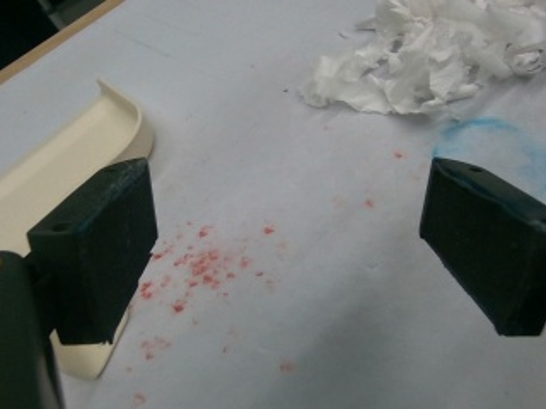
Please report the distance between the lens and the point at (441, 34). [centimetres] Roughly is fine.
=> 19 centimetres
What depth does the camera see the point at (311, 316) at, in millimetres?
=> 140 millimetres
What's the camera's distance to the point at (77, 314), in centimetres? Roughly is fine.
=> 7 centimetres
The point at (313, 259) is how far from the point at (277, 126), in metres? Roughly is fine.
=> 0.09 metres
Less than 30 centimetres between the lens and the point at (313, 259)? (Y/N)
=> Y
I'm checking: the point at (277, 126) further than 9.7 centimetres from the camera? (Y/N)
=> Y
